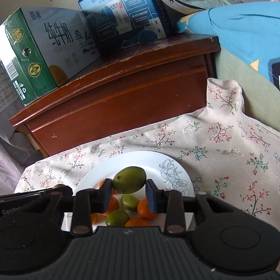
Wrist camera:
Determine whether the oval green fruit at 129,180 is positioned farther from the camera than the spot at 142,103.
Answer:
No.
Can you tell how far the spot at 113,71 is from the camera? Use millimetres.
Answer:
255 millimetres from the camera.
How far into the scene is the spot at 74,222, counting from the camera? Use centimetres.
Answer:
It's about 5.9 centimetres away.
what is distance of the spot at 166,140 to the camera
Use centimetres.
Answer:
Roughly 31.1 centimetres from the viewpoint.
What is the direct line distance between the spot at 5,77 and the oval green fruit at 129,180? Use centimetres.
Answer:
They're about 71.2 centimetres apart.
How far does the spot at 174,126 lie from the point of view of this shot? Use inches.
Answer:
It's about 13.0 inches away.
